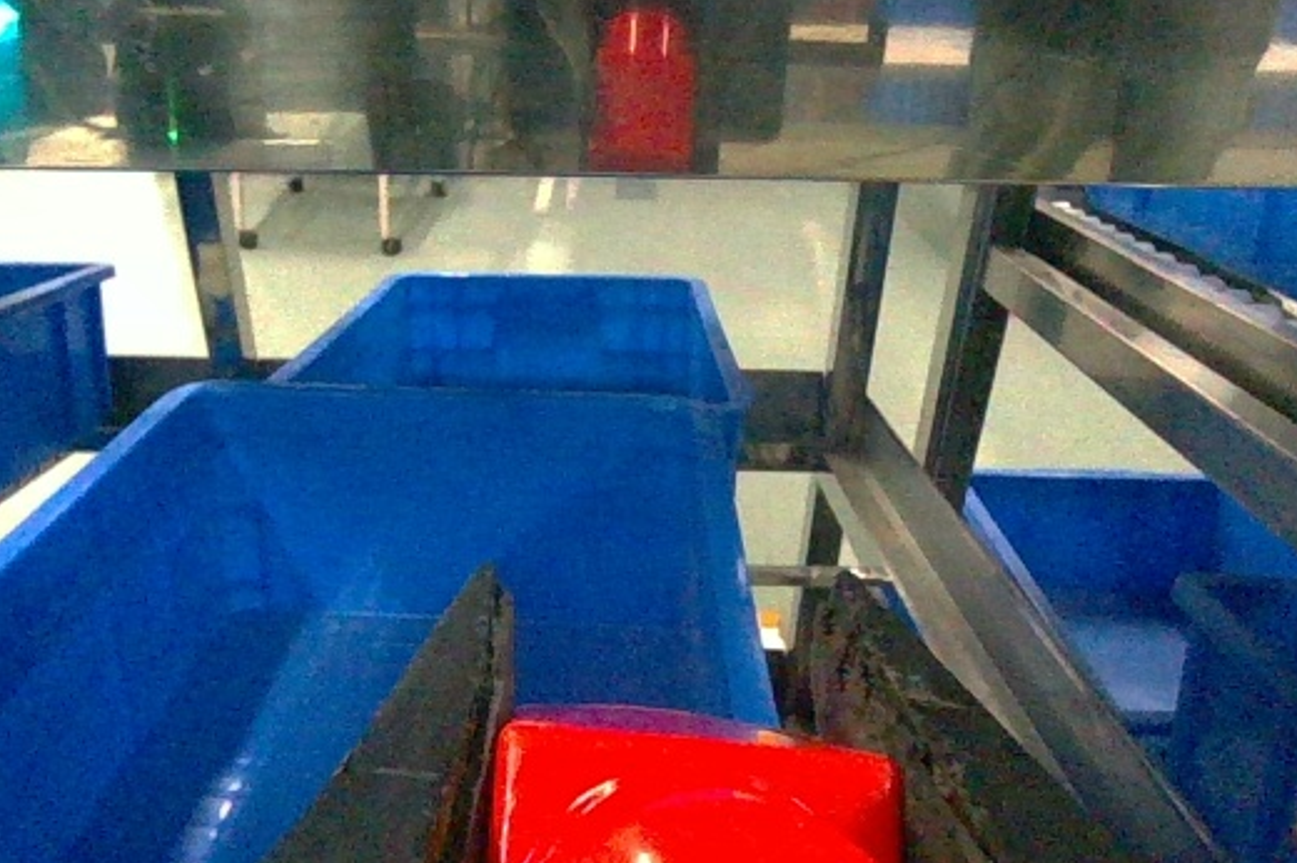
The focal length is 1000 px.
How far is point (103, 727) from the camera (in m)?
0.50
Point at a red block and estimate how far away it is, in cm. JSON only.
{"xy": [694, 836], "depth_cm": 6.7}
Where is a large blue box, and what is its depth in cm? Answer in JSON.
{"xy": [260, 602], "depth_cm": 66.0}
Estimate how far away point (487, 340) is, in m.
1.06
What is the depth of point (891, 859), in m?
0.08
